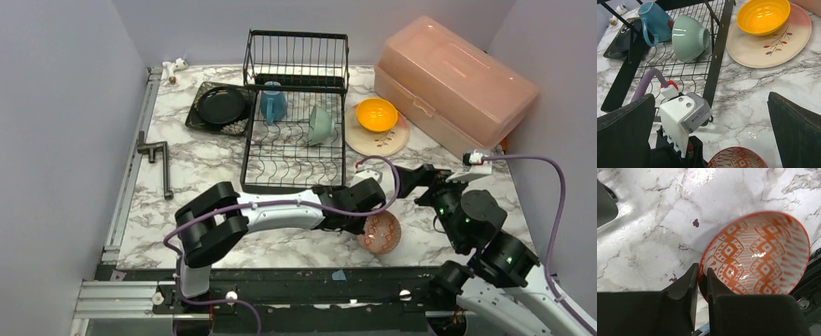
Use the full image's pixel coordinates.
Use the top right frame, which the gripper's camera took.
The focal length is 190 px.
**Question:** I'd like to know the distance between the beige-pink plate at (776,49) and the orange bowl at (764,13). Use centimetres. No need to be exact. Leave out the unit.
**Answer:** 11

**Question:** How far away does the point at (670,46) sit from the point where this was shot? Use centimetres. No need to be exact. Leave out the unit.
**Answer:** 62

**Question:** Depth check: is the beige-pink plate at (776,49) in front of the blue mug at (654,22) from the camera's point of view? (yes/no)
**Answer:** Yes

